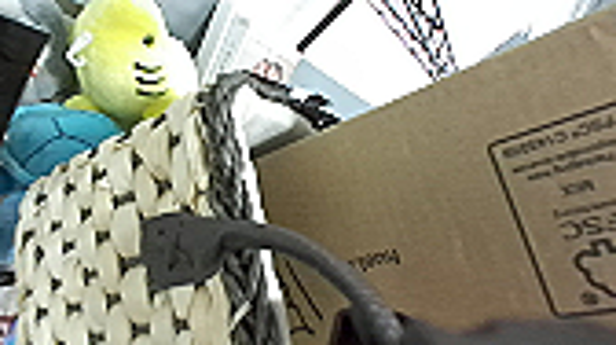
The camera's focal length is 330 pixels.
<question>What's the depth of point x=445, y=310 in this frame? Measure in inches.</question>
<answer>Point x=445, y=310 has a depth from the camera of 10 inches.</answer>
